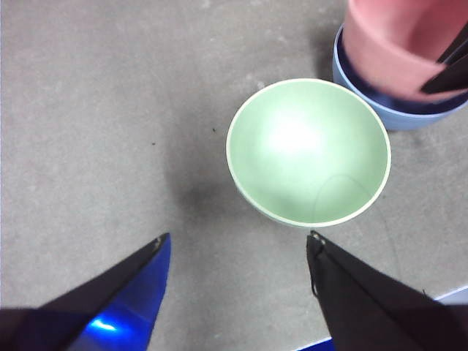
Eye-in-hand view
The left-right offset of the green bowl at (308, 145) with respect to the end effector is 8 cm right.
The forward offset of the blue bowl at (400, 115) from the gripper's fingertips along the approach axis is 21 cm.
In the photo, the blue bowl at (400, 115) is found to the right of the gripper.
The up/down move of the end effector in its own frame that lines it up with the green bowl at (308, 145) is 3 cm down.
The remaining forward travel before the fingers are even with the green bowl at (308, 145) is 26 cm.
